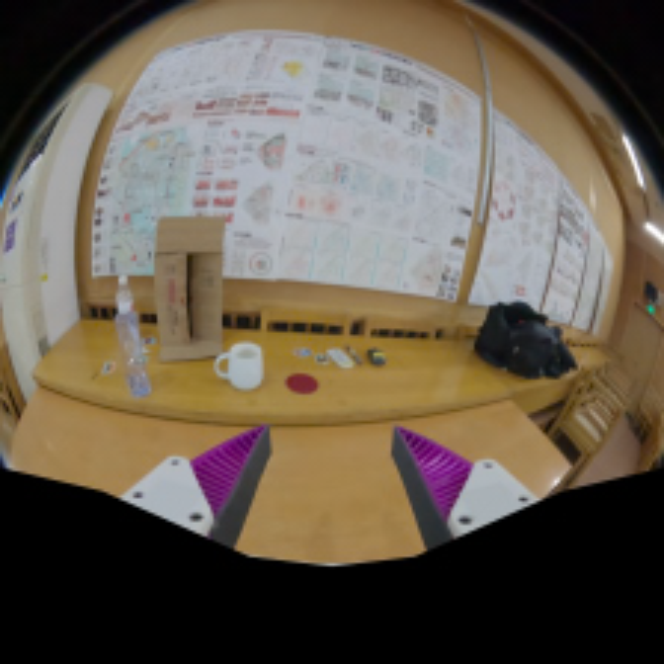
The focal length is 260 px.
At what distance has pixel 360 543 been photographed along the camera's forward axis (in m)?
0.341

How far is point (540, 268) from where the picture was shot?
4.093 ft

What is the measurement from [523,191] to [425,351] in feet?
3.649

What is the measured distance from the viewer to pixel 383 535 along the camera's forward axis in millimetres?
361

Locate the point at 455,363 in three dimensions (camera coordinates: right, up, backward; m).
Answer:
(0.502, -0.131, -0.976)

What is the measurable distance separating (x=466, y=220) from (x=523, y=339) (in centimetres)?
58.1

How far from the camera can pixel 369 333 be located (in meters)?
1.079

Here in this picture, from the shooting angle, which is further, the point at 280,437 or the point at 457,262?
the point at 457,262

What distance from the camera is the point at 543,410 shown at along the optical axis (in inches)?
42.53

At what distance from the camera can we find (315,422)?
2.015ft

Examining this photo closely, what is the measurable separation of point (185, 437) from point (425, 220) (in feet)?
3.618

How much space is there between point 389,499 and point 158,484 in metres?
0.505

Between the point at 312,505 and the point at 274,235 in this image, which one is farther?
the point at 274,235

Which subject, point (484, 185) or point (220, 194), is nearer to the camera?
point (220, 194)

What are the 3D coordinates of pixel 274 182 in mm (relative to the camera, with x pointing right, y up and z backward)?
(-201, 513, -775)

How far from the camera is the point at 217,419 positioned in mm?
542

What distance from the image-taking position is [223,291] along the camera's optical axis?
91.7 centimetres

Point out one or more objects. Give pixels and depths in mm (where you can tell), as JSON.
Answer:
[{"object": "upright water bottle", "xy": [134, 351]}, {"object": "white mug", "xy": [244, 366], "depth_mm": 587}]
